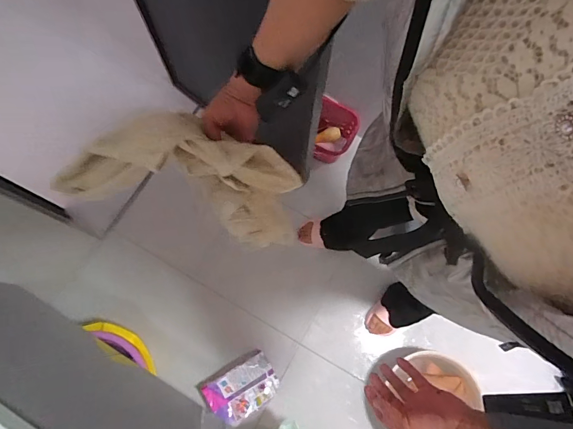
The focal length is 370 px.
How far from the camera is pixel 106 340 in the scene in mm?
1089

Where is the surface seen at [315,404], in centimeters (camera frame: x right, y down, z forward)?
(9.5, 62.6, 120.4)

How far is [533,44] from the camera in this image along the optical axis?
171mm

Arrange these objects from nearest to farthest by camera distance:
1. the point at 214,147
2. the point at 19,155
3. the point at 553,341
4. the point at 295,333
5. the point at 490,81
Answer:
the point at 553,341
the point at 490,81
the point at 214,147
the point at 295,333
the point at 19,155

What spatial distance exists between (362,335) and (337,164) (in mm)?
643

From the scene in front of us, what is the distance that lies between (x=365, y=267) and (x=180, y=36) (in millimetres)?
1002

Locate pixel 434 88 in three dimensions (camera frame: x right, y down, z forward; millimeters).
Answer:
(86, -74, 214)

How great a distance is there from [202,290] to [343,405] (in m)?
0.622

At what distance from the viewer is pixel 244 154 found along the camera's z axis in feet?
1.592

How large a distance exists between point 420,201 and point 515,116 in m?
0.169

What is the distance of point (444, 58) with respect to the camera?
20.5 centimetres

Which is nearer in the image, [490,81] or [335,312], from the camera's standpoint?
[490,81]

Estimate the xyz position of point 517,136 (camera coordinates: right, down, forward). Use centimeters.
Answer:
(11.8, -4.0, 18.6)

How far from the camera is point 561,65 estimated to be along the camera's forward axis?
0.166 meters

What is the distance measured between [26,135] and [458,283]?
2.373 meters

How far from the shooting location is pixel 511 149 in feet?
0.620

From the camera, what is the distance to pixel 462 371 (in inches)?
45.70

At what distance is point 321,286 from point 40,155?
5.992 feet

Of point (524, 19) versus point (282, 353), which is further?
point (282, 353)

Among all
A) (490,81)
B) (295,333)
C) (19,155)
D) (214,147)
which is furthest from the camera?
(19,155)

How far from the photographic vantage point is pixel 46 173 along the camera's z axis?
7.112 feet

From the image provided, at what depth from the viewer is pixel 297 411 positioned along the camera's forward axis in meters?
1.191

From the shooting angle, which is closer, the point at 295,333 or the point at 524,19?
the point at 524,19
